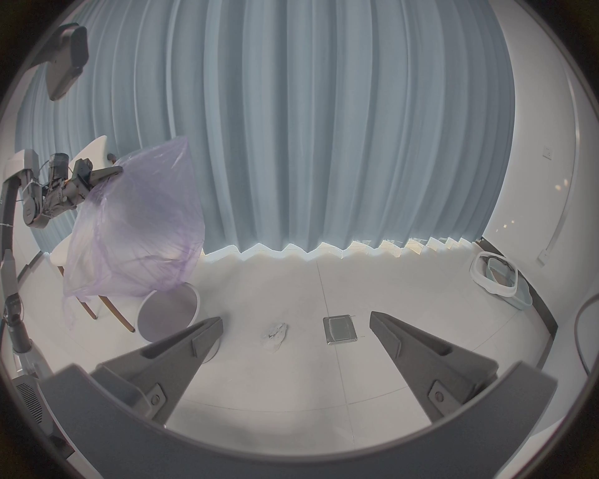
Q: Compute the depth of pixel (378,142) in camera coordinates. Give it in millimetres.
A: 582 millimetres from the camera.
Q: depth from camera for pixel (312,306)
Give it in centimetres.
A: 66.9 centimetres.
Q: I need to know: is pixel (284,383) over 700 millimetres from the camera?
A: No
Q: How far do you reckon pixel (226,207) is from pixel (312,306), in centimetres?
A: approx 62.5 centimetres
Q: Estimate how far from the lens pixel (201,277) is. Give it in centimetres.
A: About 77.6 centimetres.
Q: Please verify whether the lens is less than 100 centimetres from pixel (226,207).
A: Yes
